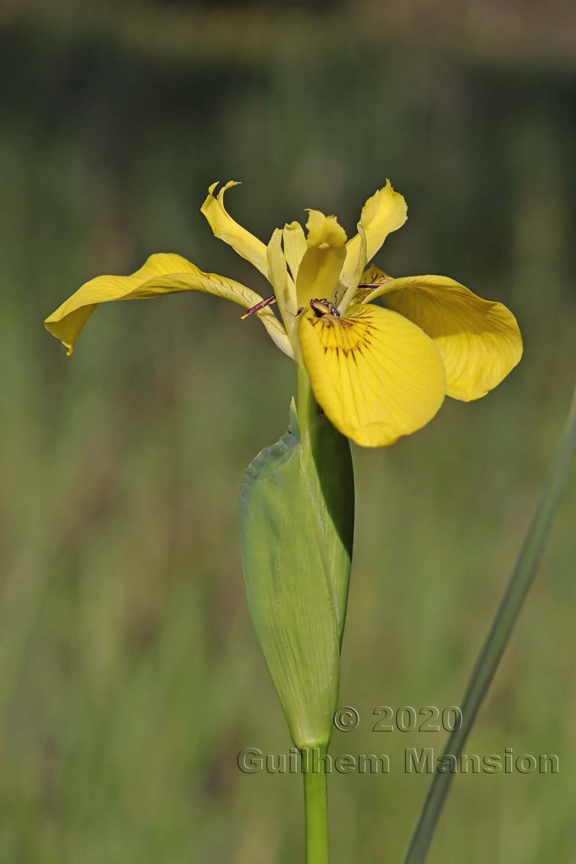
1. depth of the yellow iris flower
Use cm.
~25.8 centimetres
2. Please report the distance between the lens and the iris petal at <155, 285>. Use cm.
~26.0 centimetres
3. Could you estimate how far the pale green leaf sheath is from the camera? Use cm.
~25.8 centimetres
4. Checking: how far is point <280, 562> from my camera right now? Use cm.
~25.8 centimetres
5. How far from the camera would you say point <367, 390> is? Use cm.
~24.1 centimetres
